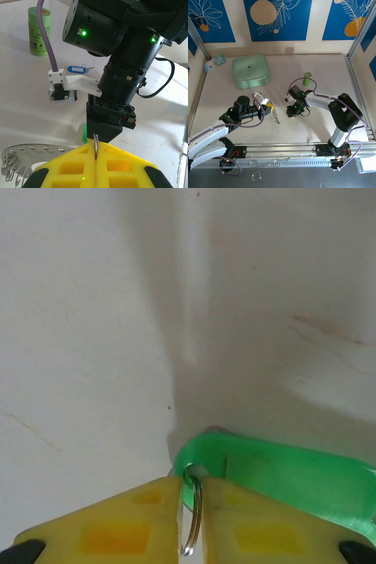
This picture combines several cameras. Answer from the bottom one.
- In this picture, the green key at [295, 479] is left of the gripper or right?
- right
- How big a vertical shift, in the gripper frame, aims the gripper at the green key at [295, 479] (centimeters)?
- 0.8 centimetres up
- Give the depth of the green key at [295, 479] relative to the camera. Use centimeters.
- about 8.8 centimetres
